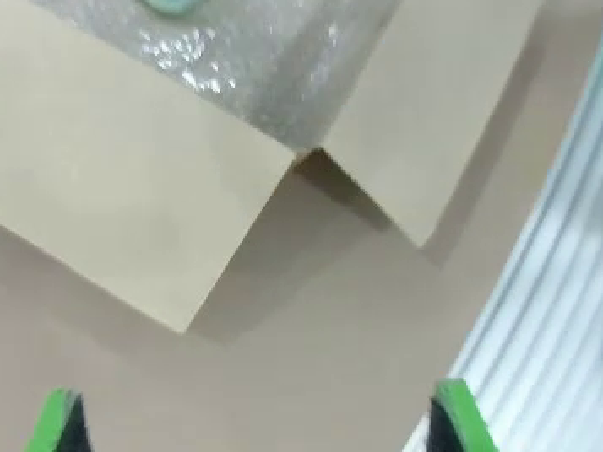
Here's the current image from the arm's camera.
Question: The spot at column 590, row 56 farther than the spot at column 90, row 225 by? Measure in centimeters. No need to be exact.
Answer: About 15 centimetres

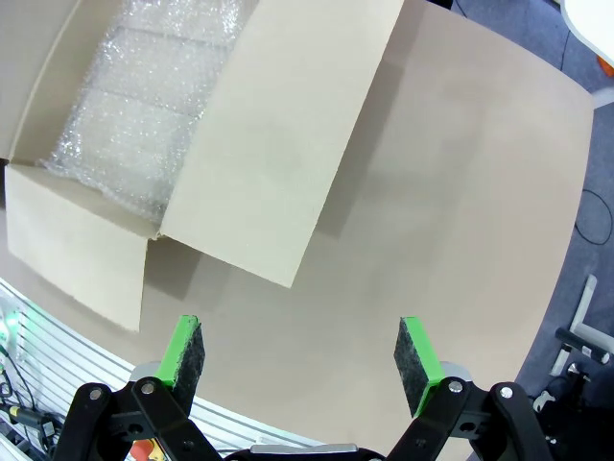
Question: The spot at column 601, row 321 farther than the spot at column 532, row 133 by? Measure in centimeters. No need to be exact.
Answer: About 87 centimetres

